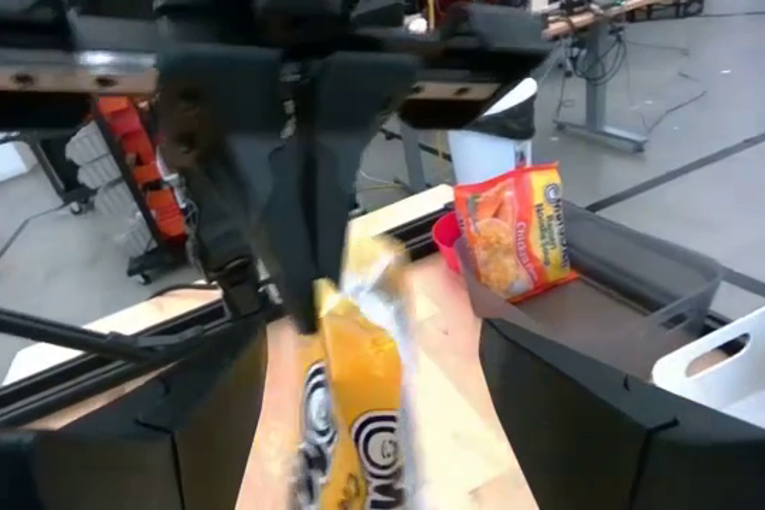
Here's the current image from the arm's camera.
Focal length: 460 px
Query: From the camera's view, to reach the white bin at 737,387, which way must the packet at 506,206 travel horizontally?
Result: Right
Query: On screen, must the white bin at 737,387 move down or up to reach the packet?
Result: Up
